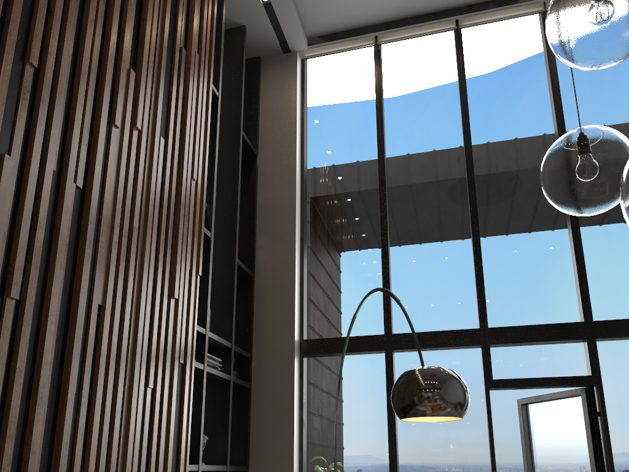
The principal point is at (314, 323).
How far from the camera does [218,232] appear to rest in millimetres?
5004

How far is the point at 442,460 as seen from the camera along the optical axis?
4.70 metres

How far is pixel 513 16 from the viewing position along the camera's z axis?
5476mm

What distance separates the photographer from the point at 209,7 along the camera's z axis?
4.27 metres

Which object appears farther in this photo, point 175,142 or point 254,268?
point 254,268

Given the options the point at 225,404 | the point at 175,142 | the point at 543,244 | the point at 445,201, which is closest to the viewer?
the point at 175,142

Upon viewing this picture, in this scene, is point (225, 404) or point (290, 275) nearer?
point (225, 404)

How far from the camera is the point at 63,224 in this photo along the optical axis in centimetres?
245

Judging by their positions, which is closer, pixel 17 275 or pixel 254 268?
pixel 17 275

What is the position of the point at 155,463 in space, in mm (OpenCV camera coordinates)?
(-918, 810, 3108)

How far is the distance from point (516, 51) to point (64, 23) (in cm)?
461

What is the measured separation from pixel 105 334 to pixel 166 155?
137 centimetres

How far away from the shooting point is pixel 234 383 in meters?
4.74

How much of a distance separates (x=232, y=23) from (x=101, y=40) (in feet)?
10.2

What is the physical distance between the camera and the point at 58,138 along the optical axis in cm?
250

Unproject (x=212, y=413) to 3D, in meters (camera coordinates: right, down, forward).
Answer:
(-0.87, 0.76, 4.55)

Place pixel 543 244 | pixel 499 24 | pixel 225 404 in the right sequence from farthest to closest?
pixel 499 24
pixel 543 244
pixel 225 404

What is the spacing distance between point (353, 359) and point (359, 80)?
313 centimetres

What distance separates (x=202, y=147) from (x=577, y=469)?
4.03 meters

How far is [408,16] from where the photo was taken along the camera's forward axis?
572 centimetres

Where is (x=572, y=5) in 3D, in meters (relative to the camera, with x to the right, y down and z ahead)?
(0.58, -0.71, 1.20)

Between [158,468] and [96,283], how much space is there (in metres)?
1.13

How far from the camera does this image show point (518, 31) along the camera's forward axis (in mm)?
5587
